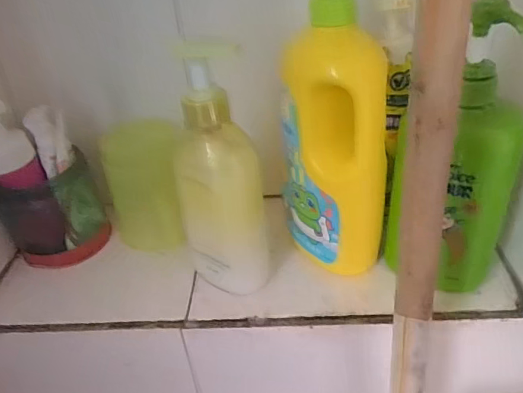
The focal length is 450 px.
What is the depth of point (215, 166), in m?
0.35
